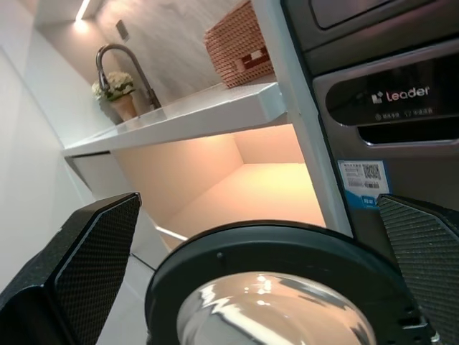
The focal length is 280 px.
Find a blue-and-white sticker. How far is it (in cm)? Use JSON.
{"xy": [363, 176], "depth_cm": 34.2}
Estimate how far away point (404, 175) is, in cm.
30.6
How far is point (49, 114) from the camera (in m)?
1.296
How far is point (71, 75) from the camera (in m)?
1.333
